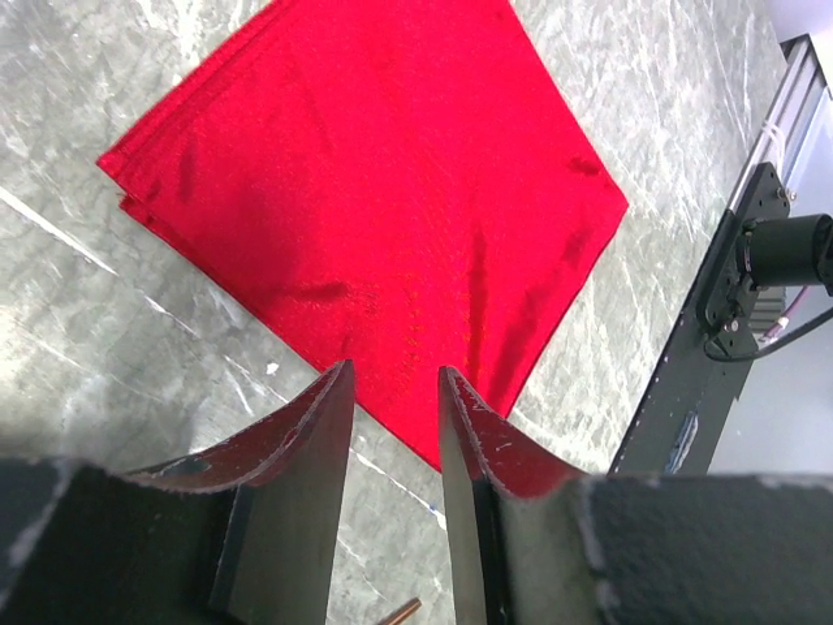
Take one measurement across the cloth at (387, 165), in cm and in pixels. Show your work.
Physical size ≈ 24.6 cm
Edges: (233, 37), (564, 312)
Apparent size = sqrt((564 - 233)^2 + (312 - 37)^2) = 430 px
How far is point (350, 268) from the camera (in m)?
0.256
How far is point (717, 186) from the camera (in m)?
0.465
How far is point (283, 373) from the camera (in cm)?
24.0
